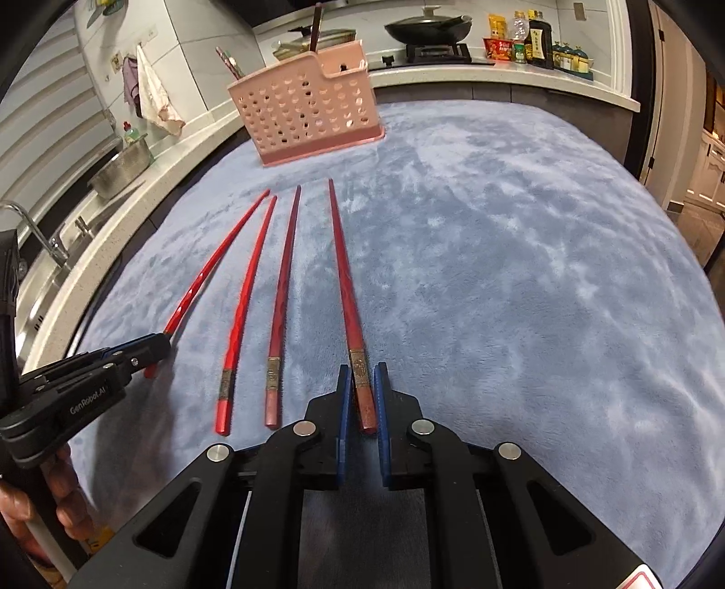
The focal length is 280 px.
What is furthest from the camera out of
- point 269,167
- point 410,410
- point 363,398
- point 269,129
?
point 269,167

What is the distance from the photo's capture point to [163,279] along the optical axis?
0.792 feet

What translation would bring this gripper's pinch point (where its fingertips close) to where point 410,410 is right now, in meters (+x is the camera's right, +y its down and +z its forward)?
(0.014, -0.002, -0.042)

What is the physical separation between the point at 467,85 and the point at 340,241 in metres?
0.743

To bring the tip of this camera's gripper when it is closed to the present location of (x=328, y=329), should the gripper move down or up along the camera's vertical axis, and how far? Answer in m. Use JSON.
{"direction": "up", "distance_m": 0.022}

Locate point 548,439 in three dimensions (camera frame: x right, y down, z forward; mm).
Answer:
(80, 59, 92)

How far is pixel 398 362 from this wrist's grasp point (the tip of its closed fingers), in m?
0.019

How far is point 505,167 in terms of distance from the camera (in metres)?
0.214

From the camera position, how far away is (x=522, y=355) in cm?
11.9

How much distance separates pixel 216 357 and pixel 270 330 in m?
0.043

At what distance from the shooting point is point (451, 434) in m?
0.071

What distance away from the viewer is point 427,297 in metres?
0.155

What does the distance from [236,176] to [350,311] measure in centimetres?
35.4

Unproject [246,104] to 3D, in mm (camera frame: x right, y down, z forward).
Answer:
(-158, -269, 282)

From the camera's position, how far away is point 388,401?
0.299 feet

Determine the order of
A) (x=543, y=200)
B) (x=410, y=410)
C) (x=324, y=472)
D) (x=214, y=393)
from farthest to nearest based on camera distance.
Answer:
(x=543, y=200), (x=214, y=393), (x=410, y=410), (x=324, y=472)

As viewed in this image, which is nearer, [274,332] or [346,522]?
[346,522]

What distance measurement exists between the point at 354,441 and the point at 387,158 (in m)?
0.269

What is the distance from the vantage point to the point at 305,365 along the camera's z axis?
0.148 meters

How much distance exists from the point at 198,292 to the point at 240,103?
273 mm

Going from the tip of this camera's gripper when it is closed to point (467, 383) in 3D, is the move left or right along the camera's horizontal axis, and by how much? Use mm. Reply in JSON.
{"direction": "right", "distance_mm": 47}

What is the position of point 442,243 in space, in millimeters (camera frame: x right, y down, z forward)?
(51, -40, 177)

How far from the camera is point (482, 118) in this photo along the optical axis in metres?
0.310

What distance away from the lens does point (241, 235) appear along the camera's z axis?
247mm

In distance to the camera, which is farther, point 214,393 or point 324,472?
point 214,393

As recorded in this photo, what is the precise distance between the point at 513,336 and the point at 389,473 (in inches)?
3.83
